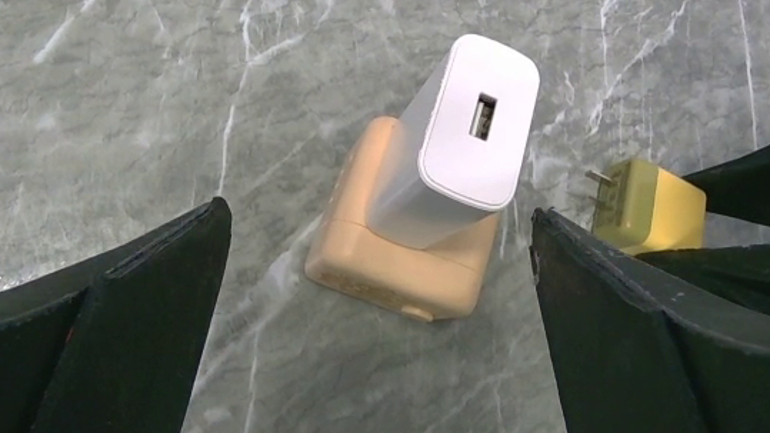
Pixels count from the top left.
Measured from the gripper's fingertips, which is farther: the yellow adapter or the beige socket cube at 433,283? the yellow adapter
Horizontal direction for moving the yellow adapter to the white plug charger? (left/right) left
Would the fingertips undershoot the white plug charger if the gripper advanced 18 mm? Reply YES or NO. NO
Taking the white plug charger as the starting point, is the yellow adapter up or down in the frame? down
